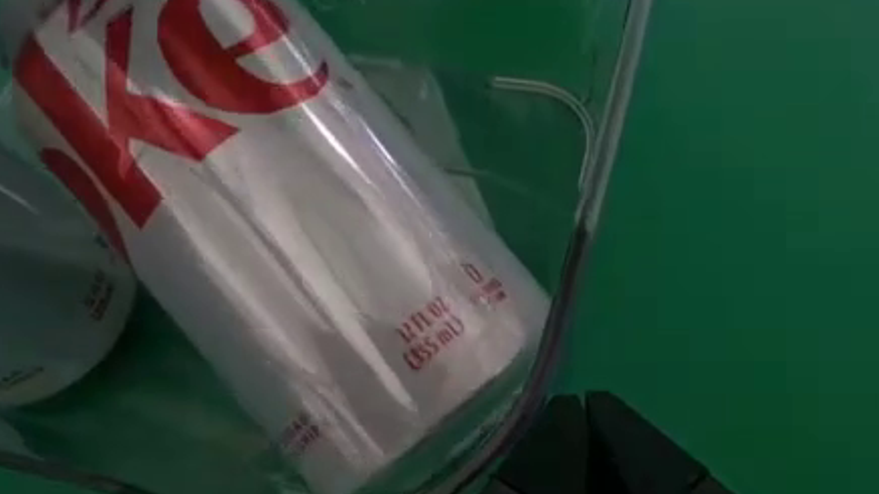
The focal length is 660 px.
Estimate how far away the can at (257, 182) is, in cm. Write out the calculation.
True span ≈ 5.8 cm
Edge pixels: (141, 278), (370, 90)
Apparent span = √((370 − 141)² + (278 − 90)²) = 296 px
Distance from the camera = focal length × true span ÷ apparent span = 660 × 5.8 ÷ 296 = 12.9 cm
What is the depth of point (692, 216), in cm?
20.5
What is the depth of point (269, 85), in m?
0.124
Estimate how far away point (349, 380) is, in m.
0.121
